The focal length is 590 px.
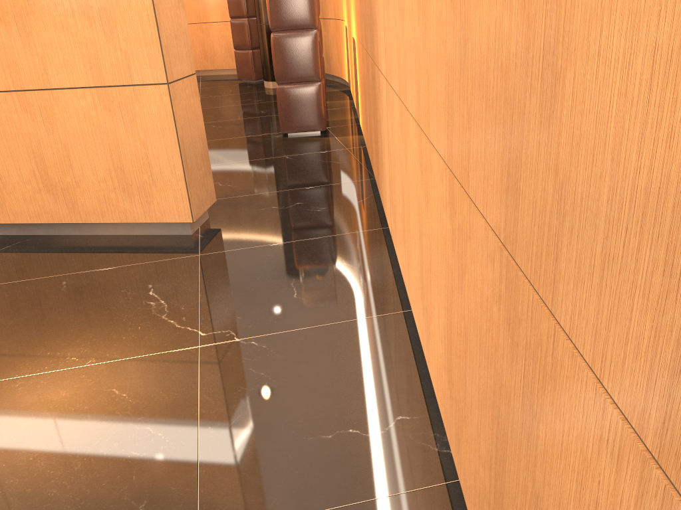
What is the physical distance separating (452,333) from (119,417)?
129cm

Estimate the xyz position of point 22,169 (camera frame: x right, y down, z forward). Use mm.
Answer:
(-1964, -528, 3647)

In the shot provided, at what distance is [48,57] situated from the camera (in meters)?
3.32

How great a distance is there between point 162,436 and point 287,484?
0.51 metres

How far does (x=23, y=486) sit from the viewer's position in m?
1.85

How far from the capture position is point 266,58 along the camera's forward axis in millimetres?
9008

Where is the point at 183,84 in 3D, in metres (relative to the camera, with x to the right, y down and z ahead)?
(-0.92, -1.00, 3.45)

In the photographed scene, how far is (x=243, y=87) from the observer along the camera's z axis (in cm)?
948

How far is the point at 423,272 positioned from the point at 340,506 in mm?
792

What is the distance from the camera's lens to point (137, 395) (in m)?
2.23

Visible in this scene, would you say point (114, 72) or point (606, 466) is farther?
point (114, 72)

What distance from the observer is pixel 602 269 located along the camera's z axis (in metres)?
0.63

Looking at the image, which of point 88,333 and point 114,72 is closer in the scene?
point 88,333

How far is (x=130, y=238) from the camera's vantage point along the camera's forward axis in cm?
373

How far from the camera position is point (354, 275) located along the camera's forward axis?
3032 millimetres

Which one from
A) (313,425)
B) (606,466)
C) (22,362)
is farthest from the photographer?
(22,362)

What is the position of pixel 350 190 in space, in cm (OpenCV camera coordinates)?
(8, -47, 431)

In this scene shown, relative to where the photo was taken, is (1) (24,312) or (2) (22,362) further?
(1) (24,312)

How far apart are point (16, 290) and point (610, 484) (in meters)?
3.22

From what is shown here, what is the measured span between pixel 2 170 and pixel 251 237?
5.28ft

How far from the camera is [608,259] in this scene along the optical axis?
2.01 ft

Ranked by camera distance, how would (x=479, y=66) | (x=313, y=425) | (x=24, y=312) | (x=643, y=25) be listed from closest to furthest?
(x=643, y=25)
(x=479, y=66)
(x=313, y=425)
(x=24, y=312)

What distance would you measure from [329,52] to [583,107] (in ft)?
29.9
